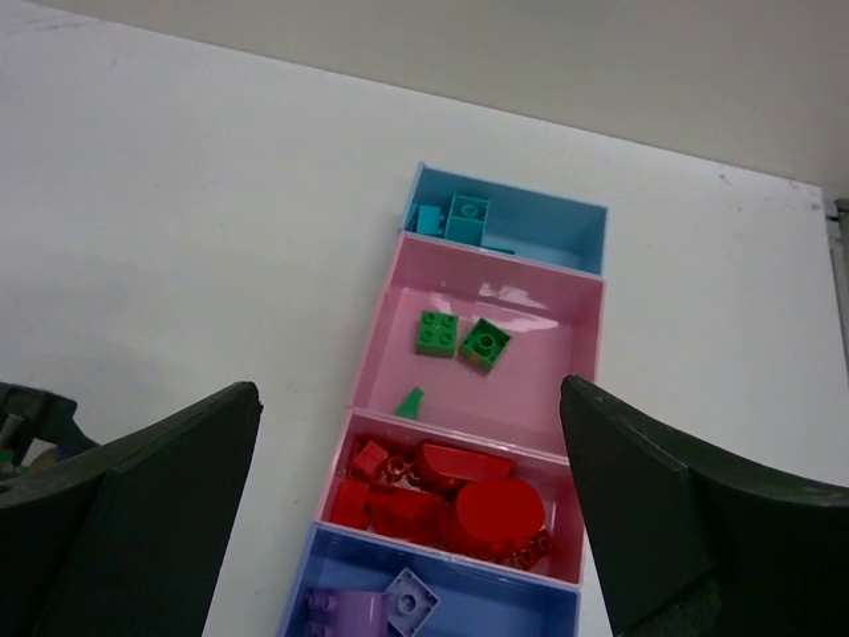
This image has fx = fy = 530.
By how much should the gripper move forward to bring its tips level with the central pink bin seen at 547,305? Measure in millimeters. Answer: 230 millimeters
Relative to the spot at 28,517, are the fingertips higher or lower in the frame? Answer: higher
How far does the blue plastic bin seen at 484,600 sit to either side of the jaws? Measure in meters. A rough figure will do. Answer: 0.05 meters to the right
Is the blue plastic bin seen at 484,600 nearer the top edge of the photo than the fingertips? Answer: no
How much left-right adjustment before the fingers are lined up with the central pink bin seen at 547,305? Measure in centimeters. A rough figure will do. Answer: 11 centimeters to the right
